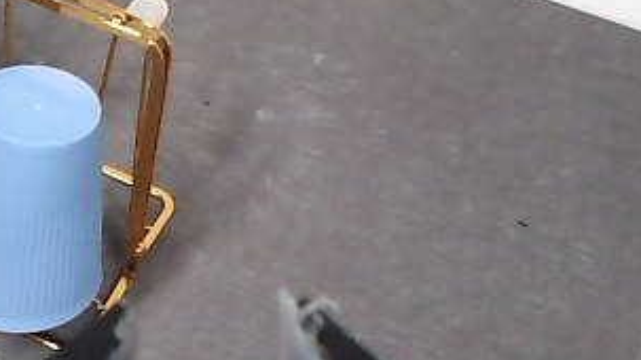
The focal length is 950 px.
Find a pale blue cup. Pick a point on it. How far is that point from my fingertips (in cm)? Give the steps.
Where the fingertips would meet: pixel (225, 324), depth ≈ 13.4 cm
Pale blue cup: pixel (20, 244), depth ≈ 41.1 cm
Ahead = object depth - fingertip depth = 41.1 - 13.4 = 27.7 cm
Right of the fingertips ≈ -8.9 cm
Down from the fingertips ≈ 1.9 cm
Straight-line distance = √(ahead² + right² + down²) = √(27.7² + (-8.9)² + 1.9²) = 29.2 cm
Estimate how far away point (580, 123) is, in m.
0.700
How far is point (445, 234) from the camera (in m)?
0.598
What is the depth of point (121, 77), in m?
0.647
